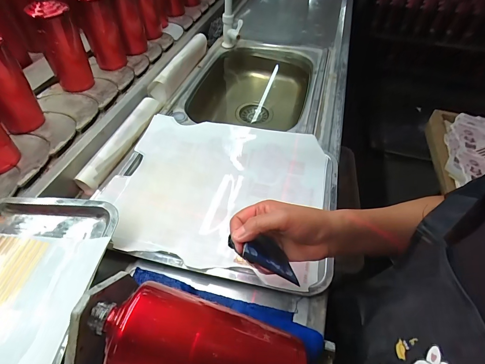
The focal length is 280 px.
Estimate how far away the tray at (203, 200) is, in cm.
48.9
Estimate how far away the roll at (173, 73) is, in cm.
74.9
